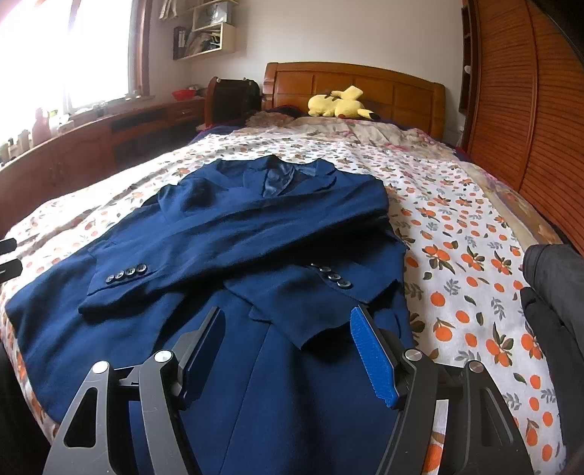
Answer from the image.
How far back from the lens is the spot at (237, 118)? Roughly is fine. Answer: ~138 cm.
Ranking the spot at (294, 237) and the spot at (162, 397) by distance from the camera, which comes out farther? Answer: The spot at (294, 237).
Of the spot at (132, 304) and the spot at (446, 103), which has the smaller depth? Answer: The spot at (132, 304).
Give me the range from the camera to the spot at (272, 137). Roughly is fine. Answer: ~106 cm.
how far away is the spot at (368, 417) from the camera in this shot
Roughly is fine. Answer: ~11 cm.
